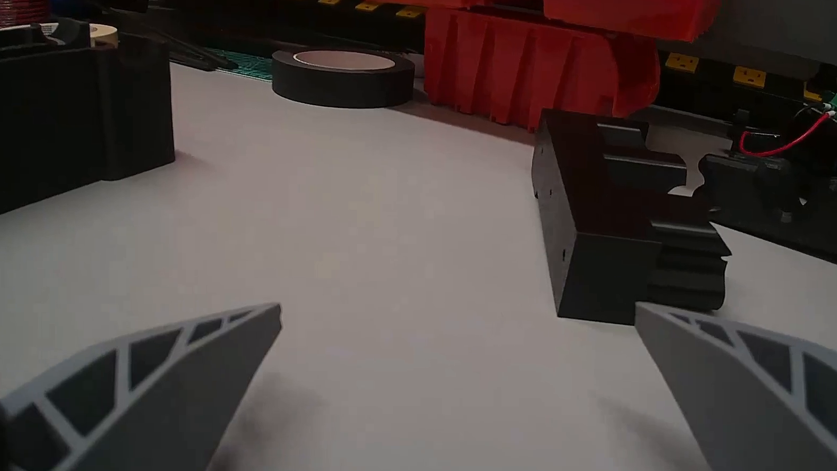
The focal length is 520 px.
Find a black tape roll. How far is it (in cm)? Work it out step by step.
Location: (318, 78)
Opposite edges: (272, 75), (413, 82)
Apparent size = √((413 - 272)² + (82 - 75)²) = 141 px
Real size ≈ 10.3 cm
Distance = focal length × real size / apparent size = 520 × 10.3 / 141 = 38.0 cm
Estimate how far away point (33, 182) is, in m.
0.188
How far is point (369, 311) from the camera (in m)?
0.157
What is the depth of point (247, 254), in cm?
17.8
